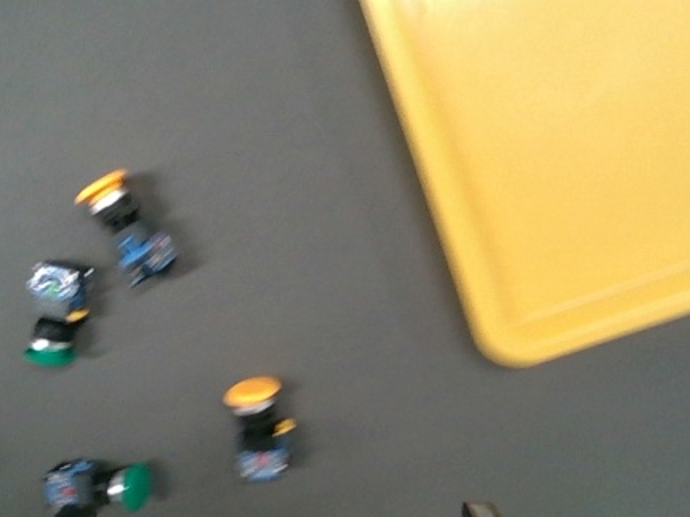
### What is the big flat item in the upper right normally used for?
It is a tray, normally used for holding or carrying things.

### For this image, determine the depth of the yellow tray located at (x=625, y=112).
18.0 in

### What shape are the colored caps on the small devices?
The caps are round, like short discs.

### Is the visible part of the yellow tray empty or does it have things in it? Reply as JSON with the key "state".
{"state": "empty"}

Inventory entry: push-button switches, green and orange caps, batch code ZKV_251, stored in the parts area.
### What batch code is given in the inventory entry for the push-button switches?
The batch code given is ZKV_251.

